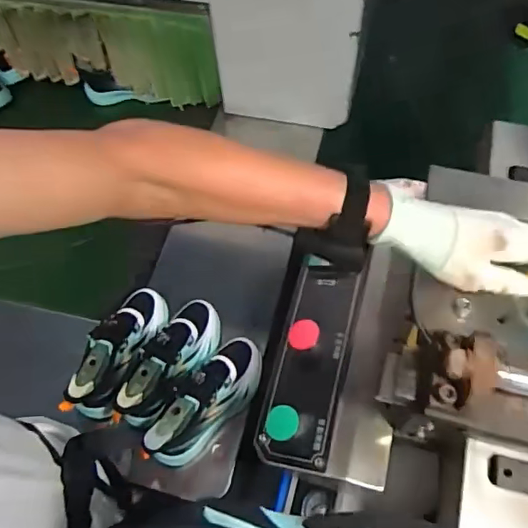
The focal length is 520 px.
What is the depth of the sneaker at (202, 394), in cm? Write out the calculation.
Edges: (257, 346), (151, 457)
Actual size parallel to the image plane ≈ 23.1 cm
Size in pixels = √((257 - 151)² + (457 - 346)²) = 153 px
Depth = focal length × actual size / size in pixels = 520 × 23.1 / 153 = 78.5 cm
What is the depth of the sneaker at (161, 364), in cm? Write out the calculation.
Edges: (215, 309), (121, 415)
Actual size parallel to the image plane ≈ 22.2 cm
Size in pixels = √((215 - 121)² + (415 - 309)²) = 142 px
Depth = focal length × actual size / size in pixels = 520 × 22.2 / 142 = 81.3 cm
